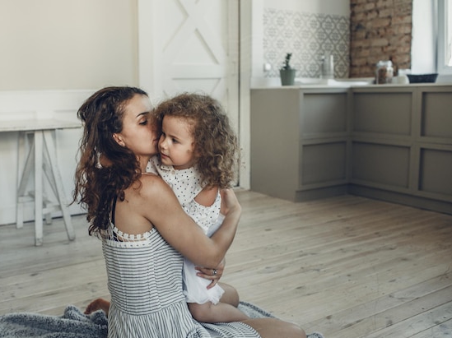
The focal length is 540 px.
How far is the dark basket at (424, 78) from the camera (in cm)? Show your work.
Edges: (407, 78), (437, 77)
Actual size ≈ 24.3 cm
Size in pixels = √((437 − 407)² + (78 − 77)²) = 30 px
Distance from the camera = focal length × actual size / size in pixels = 540 × 24.3 / 30 = 437.4 cm
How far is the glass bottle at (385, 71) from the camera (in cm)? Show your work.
Edges: (383, 60), (383, 83)
Actual size ≈ 20.3 cm
Size in pixels = 83 − 60 = 23 px
Distance from the camera = focal length × actual size / size in pixels = 540 × 20.3 / 23 = 476.6 cm
